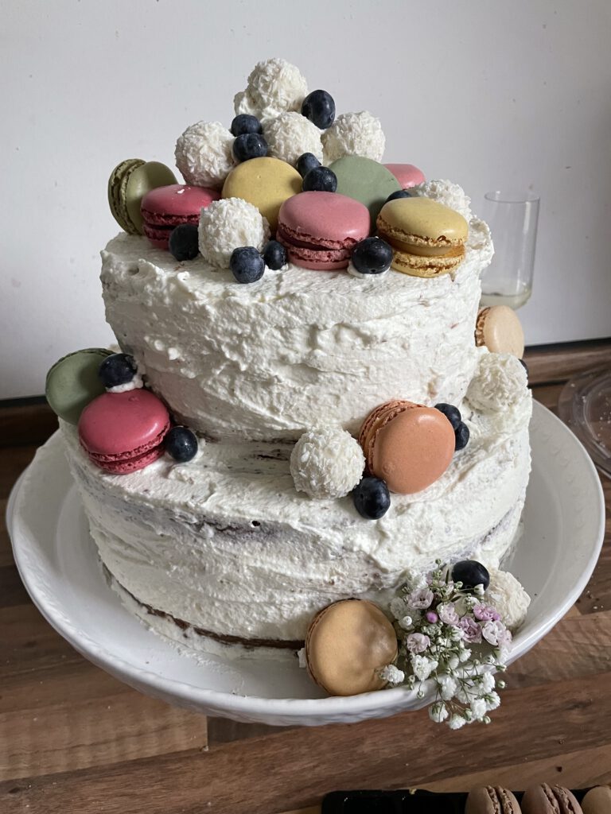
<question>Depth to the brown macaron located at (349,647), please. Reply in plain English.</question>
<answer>In camera coordinates, the brown macaron located at (349,647) has a depth of 49.4 centimetres.</answer>
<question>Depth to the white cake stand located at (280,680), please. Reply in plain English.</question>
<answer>In camera coordinates, the white cake stand located at (280,680) has a depth of 52.2 centimetres.</answer>
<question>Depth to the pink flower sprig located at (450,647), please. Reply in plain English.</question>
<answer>In camera coordinates, the pink flower sprig located at (450,647) has a depth of 48.2 centimetres.</answer>
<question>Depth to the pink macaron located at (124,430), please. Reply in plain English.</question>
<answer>In camera coordinates, the pink macaron located at (124,430) has a depth of 50.9 centimetres.</answer>
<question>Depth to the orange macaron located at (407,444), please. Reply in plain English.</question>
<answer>In camera coordinates, the orange macaron located at (407,444) has a depth of 48.8 centimetres.</answer>
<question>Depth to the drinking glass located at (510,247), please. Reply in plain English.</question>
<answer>In camera coordinates, the drinking glass located at (510,247) has a depth of 72.5 centimetres.</answer>
